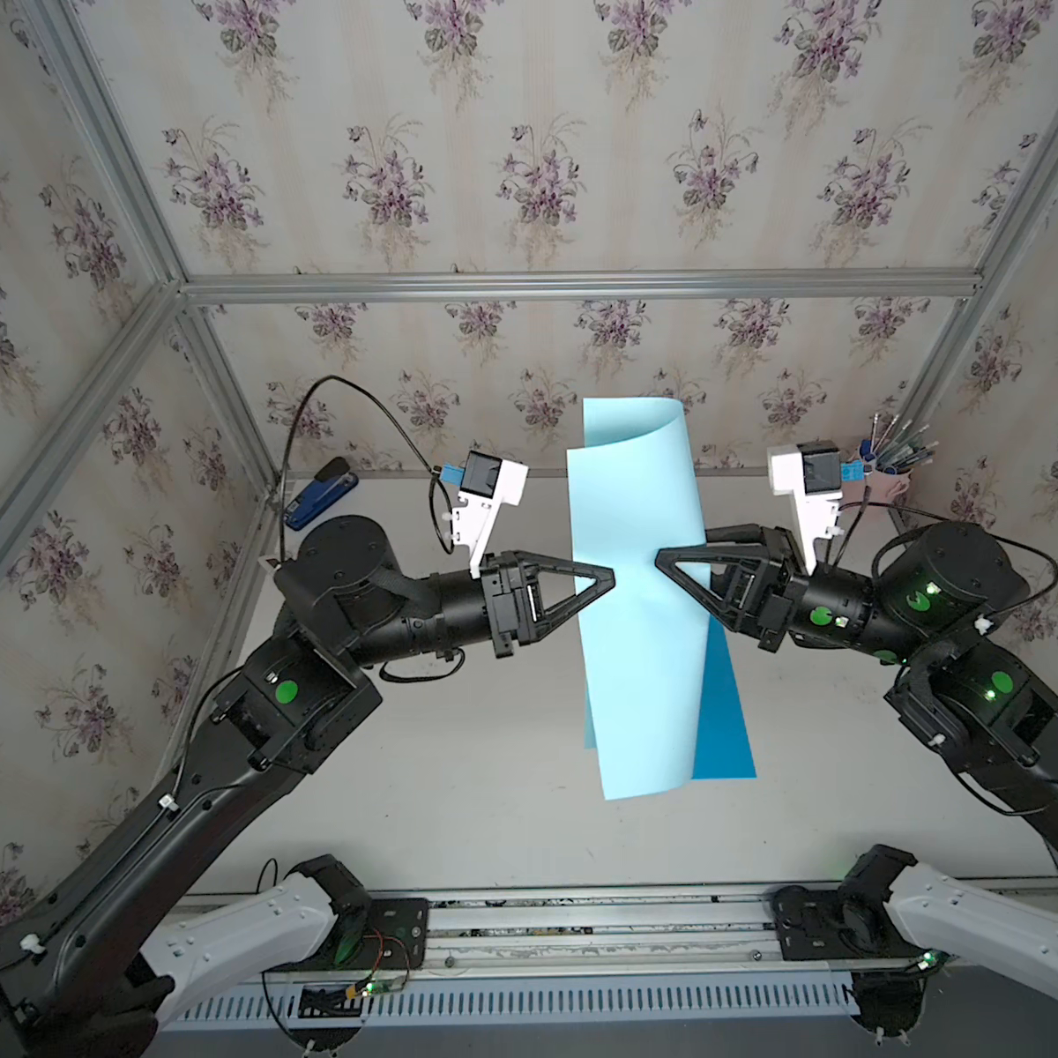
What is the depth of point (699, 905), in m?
0.781
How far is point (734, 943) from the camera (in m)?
0.745
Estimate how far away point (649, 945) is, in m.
0.744
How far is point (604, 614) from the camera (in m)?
0.502
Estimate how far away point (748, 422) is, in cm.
120.5
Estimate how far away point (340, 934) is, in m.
0.640
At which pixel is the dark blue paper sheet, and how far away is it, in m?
(723, 746), 0.894 m
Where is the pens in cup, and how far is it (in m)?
(894, 449), 1.131 m
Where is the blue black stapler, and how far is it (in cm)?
(335, 480), 116.9 cm
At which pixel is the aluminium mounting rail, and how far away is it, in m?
(728, 934), 0.761 m
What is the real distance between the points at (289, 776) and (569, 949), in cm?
48.3
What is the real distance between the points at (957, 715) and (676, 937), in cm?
49.3
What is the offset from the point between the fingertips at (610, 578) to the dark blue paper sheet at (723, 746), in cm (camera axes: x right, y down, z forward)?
18.7, 25.9, 39.1
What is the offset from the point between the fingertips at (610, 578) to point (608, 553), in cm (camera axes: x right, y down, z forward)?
-0.1, -2.0, 0.0
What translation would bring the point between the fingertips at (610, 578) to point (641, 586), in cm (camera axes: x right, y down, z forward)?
2.4, 0.6, 0.2
